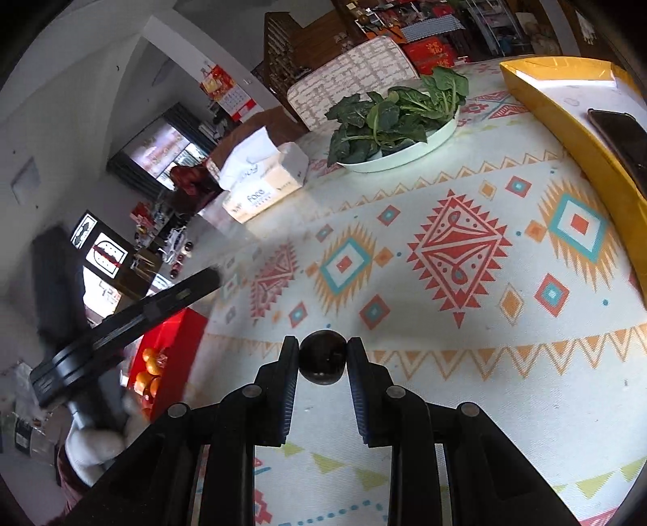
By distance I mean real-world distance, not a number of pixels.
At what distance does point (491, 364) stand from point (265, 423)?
106 mm

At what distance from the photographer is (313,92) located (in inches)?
24.73

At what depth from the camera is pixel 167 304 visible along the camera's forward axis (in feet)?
0.48

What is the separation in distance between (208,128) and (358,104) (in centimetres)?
693.7

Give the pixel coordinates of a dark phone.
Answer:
(623,140)

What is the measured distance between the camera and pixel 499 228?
12.8 centimetres

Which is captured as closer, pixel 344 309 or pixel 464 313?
pixel 464 313

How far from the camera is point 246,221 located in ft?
1.39

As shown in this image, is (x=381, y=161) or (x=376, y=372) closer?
(x=376, y=372)

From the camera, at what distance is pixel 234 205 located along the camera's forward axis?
1.245ft

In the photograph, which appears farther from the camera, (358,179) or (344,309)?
(358,179)

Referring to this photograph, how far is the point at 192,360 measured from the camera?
11.06 inches

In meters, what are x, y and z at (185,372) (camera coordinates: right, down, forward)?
(-0.173, 0.118, 0.269)

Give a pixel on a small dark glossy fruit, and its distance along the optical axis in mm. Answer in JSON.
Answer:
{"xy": [322, 356], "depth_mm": 114}

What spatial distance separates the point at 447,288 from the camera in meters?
0.13

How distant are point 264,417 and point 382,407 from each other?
4.0 centimetres

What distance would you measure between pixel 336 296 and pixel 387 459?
122mm

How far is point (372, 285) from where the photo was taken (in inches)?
6.83

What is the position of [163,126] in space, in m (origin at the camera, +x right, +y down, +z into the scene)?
(-3.864, -3.776, 4.375)

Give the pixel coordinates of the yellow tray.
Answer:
(566, 117)
